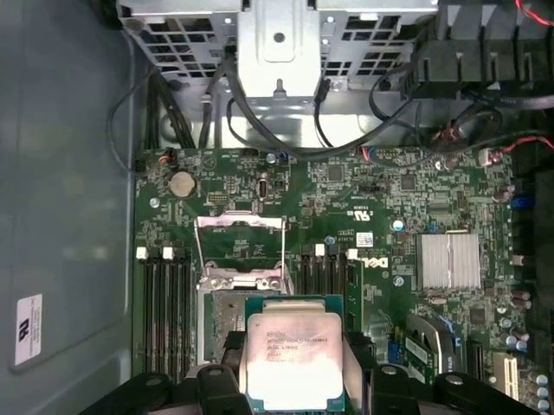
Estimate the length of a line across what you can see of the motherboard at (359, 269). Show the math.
True span ≈ 29.6 cm
Edges: (135, 252), (517, 281)
Span in pixels = √((517 − 135)² + (281 − 252)²) = 383 px
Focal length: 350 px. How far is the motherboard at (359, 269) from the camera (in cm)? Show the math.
Depth = focal length × true span / span in pixels = 350 × 29.6 / 383 = 27.0 cm
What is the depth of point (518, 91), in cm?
20.8
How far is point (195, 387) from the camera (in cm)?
10.7
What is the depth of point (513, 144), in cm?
24.6
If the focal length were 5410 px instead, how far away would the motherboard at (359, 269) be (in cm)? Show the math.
Depth = focal length × true span / span in pixels = 5410 × 29.6 / 383 = 418.1 cm
